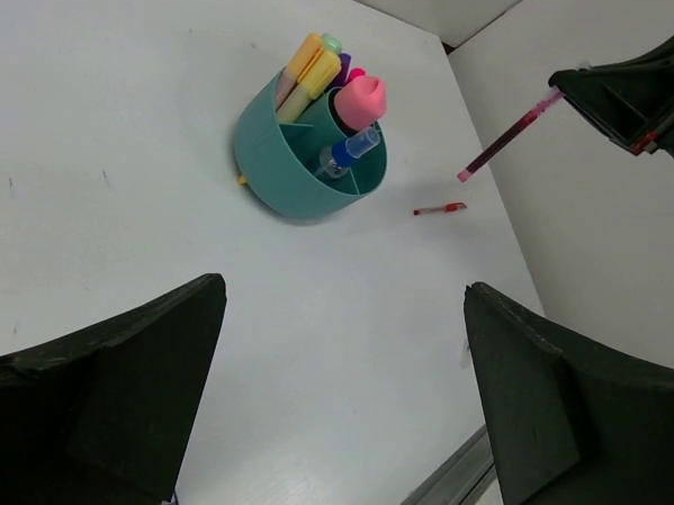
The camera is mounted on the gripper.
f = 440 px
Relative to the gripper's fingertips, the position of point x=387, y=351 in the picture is lower.
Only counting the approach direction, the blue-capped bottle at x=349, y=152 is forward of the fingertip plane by 21.8 centimetres.
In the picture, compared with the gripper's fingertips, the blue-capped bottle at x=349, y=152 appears higher.
